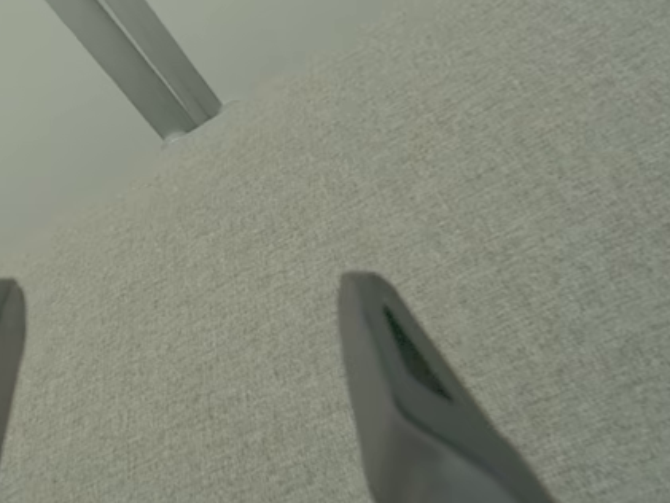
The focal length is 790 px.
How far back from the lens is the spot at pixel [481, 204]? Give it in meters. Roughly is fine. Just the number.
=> 0.28
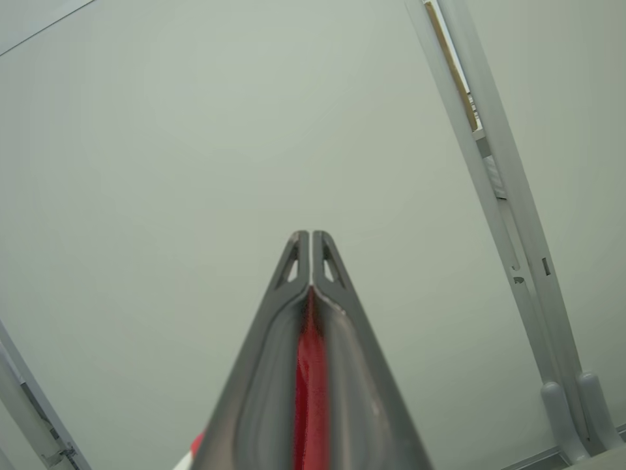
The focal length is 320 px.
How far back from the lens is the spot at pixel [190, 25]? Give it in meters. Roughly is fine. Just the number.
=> 0.54
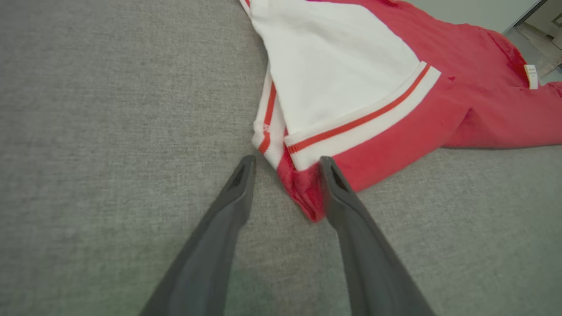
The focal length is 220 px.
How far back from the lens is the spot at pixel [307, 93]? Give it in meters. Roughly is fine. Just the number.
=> 0.13
